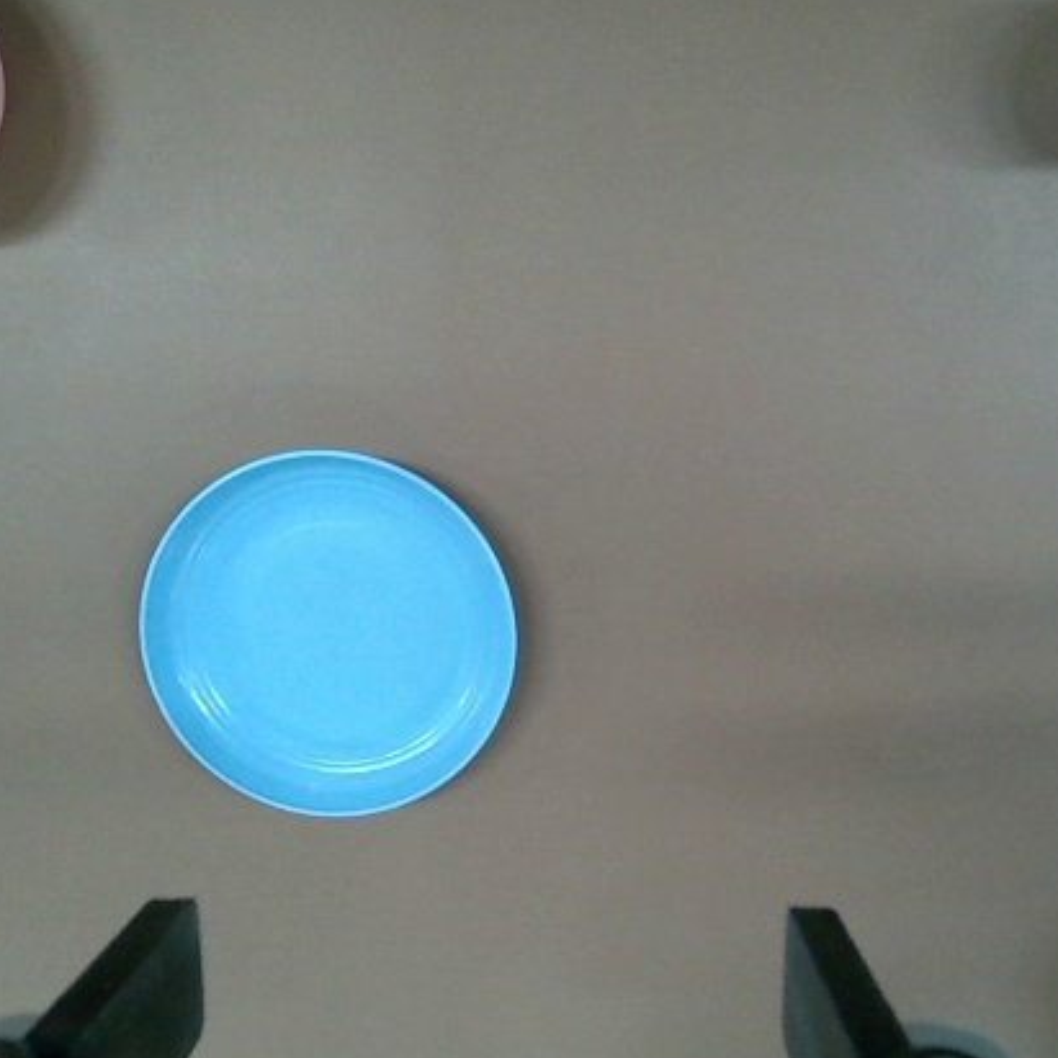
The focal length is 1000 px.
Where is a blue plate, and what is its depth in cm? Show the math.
Pixel: (330, 613)
Opposite edges: (140, 633), (516, 633)
Apparent span = 516 − 140 = 376 px
Actual span ≈ 20.0 cm
Distance from the camera = focal length × actual span ÷ apparent span = 1000 × 20.0 ÷ 376 = 53.2 cm
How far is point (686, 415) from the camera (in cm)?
52.4
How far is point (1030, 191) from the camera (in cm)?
50.2
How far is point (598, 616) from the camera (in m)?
0.54
